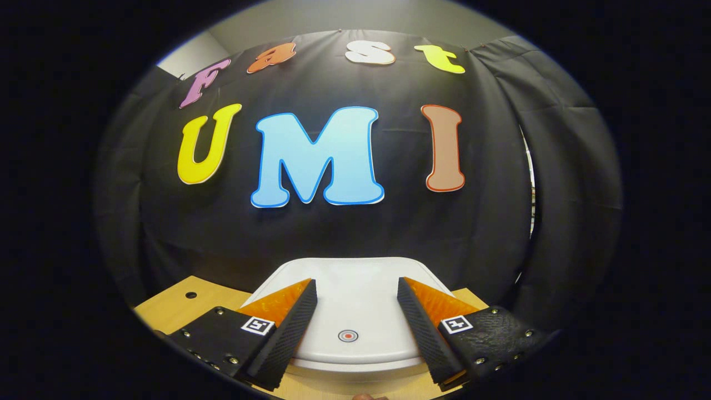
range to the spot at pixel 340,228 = 44 cm
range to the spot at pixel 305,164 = 40 cm
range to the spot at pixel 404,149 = 43 cm
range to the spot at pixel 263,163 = 41 cm
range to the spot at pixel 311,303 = 12 cm
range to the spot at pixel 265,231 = 43 cm
